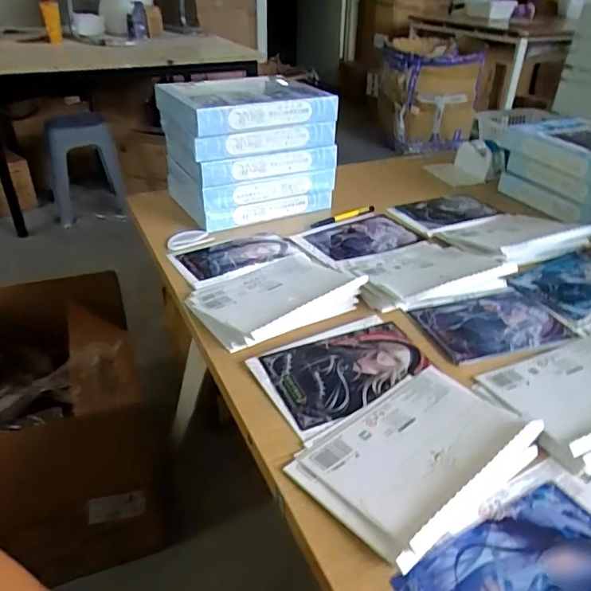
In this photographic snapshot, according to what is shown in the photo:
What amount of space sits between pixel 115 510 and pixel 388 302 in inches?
28.55

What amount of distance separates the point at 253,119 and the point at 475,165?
567mm

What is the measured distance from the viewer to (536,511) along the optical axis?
40.1 cm

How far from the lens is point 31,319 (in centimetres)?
125.9

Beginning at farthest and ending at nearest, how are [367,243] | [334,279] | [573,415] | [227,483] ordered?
[227,483] > [367,243] > [334,279] > [573,415]

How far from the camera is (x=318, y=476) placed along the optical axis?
421mm

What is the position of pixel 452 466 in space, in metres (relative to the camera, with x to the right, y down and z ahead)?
(0.129, 0.141, 0.418)

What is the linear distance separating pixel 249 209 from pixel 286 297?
0.915ft

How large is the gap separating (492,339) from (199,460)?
2.801 ft

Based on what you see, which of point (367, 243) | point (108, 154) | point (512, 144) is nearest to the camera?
point (367, 243)

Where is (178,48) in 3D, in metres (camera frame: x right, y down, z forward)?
(-0.510, -1.077, 2.219)

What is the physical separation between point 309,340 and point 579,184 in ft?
1.975

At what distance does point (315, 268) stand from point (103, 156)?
2.227m

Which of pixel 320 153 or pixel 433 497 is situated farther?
pixel 320 153

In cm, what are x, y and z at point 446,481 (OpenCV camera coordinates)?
(11.9, 14.7, 40.1)

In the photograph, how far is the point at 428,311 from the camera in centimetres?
64.6

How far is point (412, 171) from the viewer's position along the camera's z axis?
105.9 cm

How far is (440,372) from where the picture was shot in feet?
1.765

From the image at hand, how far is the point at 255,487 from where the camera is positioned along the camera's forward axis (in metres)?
1.192

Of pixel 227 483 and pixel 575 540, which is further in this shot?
pixel 227 483

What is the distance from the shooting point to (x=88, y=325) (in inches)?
51.36

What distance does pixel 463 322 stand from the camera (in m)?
0.625

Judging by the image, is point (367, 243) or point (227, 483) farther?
point (227, 483)
